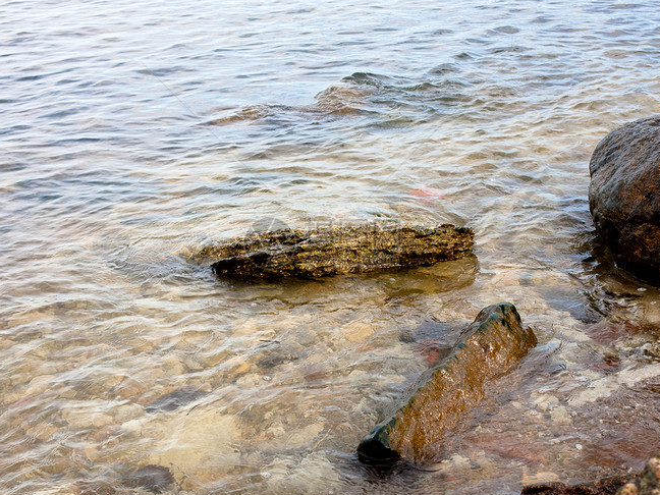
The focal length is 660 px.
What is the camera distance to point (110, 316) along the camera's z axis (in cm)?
501

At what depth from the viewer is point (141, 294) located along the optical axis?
17.3ft

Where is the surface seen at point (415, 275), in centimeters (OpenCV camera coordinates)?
(69, 23, 537)

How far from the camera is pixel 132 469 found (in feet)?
11.7

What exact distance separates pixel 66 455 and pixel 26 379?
0.90 m

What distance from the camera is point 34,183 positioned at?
291 inches

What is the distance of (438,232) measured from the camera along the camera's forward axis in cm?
546

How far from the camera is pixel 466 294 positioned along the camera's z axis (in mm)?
5049

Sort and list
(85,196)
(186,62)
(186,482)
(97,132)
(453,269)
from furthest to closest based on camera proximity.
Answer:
1. (186,62)
2. (97,132)
3. (85,196)
4. (453,269)
5. (186,482)

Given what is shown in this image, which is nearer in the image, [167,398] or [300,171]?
[167,398]

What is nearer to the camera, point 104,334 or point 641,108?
point 104,334

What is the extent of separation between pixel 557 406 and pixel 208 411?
203 cm

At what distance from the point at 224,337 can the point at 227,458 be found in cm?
123

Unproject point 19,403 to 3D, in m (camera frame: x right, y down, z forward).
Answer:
(-1.96, 0.99, 4.18)

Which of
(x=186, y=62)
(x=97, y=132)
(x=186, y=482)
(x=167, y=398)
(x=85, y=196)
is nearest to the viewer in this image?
(x=186, y=482)

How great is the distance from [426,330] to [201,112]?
5895 mm

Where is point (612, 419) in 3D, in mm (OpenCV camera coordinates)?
(1514, 920, 3572)

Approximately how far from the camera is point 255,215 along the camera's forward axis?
5999mm

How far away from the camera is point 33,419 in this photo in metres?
4.03

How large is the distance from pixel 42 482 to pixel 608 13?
1250cm

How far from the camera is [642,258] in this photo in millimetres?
4897

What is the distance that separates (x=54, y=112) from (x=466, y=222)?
21.2 ft

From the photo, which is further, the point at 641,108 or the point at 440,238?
the point at 641,108
